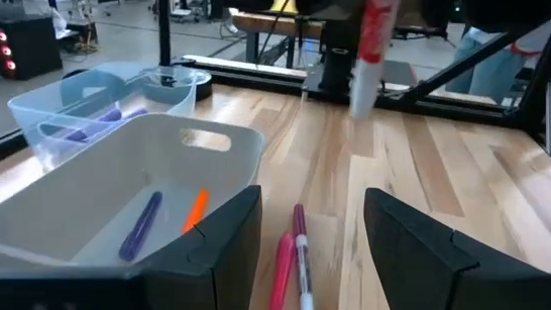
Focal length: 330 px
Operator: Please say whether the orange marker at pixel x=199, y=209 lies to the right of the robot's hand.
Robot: no
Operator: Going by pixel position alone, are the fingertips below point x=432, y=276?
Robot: no
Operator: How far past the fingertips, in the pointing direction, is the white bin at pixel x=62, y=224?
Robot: approx. 13 centimetres
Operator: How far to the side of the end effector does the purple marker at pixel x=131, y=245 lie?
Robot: 15 centimetres left
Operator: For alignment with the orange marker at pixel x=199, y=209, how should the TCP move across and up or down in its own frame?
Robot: 10 centimetres left and 12 centimetres down
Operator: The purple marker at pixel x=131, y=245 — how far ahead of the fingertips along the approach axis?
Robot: approx. 14 centimetres
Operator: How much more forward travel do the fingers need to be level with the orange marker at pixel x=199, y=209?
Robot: approx. 19 centimetres
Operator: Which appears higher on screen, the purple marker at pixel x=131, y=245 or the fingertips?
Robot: the fingertips
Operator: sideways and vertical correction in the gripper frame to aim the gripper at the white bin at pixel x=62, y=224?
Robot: 20 centimetres left and 9 centimetres down
